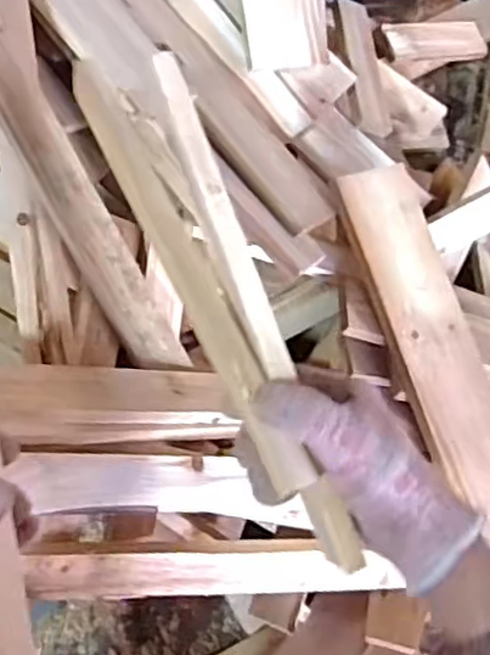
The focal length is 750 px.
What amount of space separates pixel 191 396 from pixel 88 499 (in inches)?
4.37

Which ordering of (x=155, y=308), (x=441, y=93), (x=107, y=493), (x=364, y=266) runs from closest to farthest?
(x=107, y=493)
(x=155, y=308)
(x=364, y=266)
(x=441, y=93)

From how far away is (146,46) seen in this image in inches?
25.87

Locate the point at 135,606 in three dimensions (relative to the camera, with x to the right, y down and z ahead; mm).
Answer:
(-104, 255, 714)

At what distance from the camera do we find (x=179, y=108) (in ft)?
1.435

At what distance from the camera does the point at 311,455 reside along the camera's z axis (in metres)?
0.443

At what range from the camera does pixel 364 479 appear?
430 millimetres

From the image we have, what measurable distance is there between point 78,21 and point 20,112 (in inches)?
5.50

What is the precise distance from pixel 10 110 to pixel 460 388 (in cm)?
44.6

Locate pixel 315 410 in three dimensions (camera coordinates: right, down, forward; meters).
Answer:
(0.037, 0.045, 0.431)

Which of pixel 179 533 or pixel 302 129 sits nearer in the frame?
pixel 179 533

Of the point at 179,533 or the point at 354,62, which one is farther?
the point at 354,62

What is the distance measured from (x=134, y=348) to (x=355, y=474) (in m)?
0.226

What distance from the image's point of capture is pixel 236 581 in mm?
601

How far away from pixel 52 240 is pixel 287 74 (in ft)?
1.029

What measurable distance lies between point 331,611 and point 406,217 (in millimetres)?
350

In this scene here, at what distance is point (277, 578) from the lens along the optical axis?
0.624 meters

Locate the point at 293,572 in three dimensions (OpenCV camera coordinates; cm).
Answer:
(3.5, 19.3, 63.2)

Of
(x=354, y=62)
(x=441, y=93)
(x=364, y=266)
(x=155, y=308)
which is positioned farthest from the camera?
(x=441, y=93)

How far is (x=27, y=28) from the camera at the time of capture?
591mm

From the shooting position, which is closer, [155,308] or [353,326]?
[155,308]

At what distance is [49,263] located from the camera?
1.849 ft

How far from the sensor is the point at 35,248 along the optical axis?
22.11 inches
